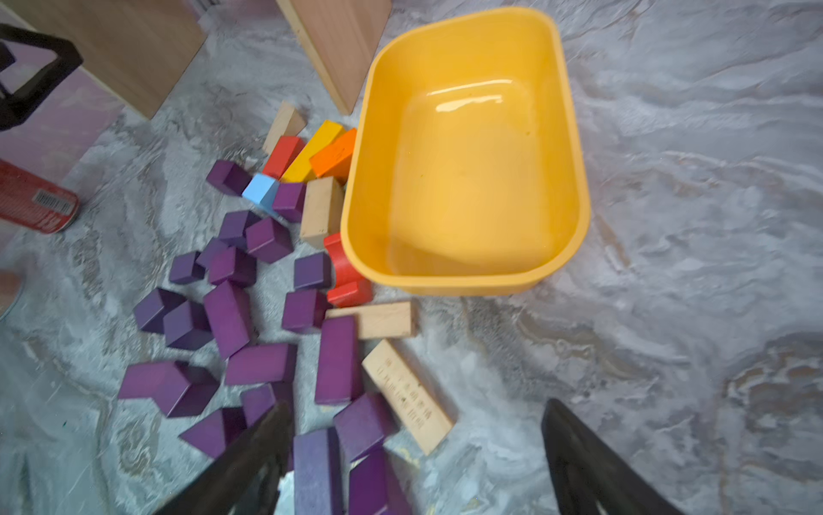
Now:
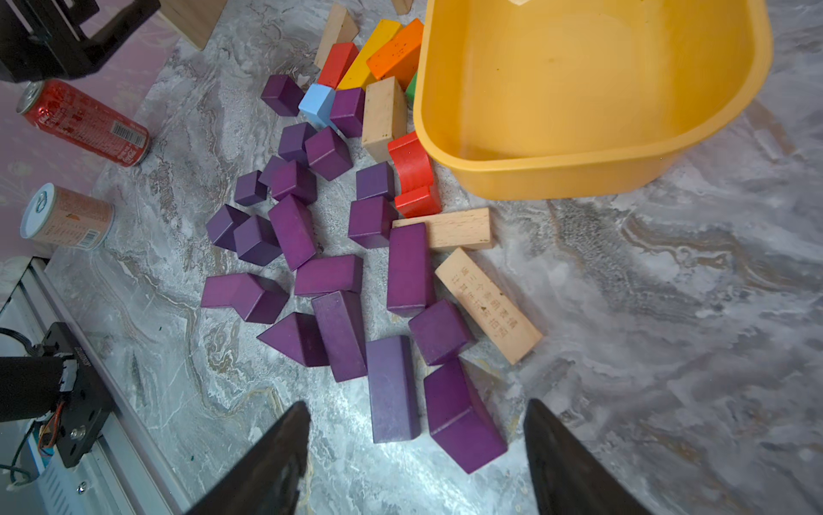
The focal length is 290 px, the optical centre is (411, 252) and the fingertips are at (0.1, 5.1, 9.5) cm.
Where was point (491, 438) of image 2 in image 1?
out of view
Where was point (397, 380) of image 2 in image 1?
[322, 477]
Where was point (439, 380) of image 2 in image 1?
[362, 474]
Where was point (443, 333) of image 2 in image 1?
[364, 428]
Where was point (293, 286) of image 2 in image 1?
[224, 374]
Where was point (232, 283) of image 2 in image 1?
[157, 373]
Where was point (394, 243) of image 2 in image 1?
[326, 335]
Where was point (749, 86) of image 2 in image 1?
[576, 241]
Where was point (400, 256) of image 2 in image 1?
[331, 348]
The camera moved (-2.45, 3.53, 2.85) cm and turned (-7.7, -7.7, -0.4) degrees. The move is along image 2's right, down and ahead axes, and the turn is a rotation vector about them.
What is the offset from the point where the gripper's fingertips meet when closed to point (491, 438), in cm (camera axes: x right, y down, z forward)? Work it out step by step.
In image 1: out of view, so can't triangulate
Depth by eye ≈ 16.6 cm
Right of the camera ≈ 4.6 cm
Down from the camera ≈ 9.9 cm
Offset = (right, down, depth) - fingertips = (4.6, 9.9, 16.6) - (0.1, 5.1, 9.5) = (4.5, 4.8, 7.1) cm
Between the fingers? no
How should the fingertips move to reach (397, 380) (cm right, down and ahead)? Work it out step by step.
In image 1: (322, 477)
Lens distortion: small, but non-square pixels can throw off triangulation
Depth by eye ≈ 19.6 cm
Right of the camera ≈ -0.9 cm
Down from the camera ≈ 8.1 cm
Offset = (right, down, depth) - fingertips = (-0.9, 8.1, 19.6) - (0.1, 5.1, 9.5) = (-1.0, 3.0, 10.1) cm
Between the fingers? no
